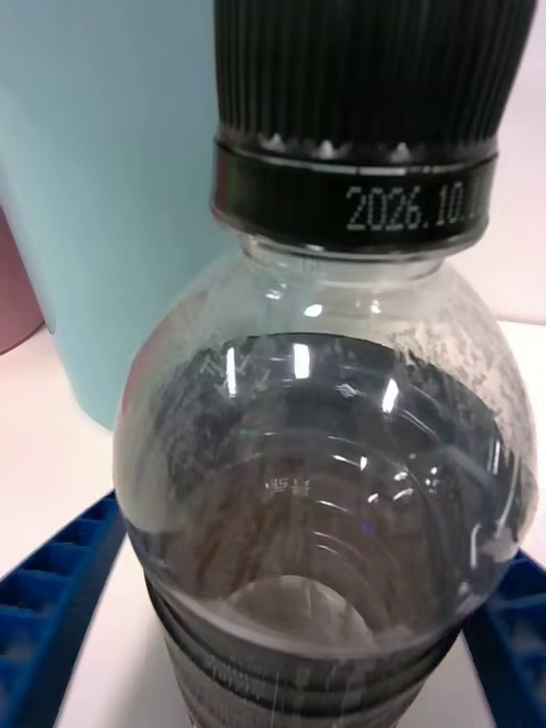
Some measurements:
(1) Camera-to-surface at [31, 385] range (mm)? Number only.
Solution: 272
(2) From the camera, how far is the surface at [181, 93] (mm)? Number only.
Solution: 136
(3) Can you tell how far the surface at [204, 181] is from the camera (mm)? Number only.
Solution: 155
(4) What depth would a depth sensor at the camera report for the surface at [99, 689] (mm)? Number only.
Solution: 150
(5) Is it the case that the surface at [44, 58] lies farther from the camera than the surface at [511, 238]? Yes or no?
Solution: no
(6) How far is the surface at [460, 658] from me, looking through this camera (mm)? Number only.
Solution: 159
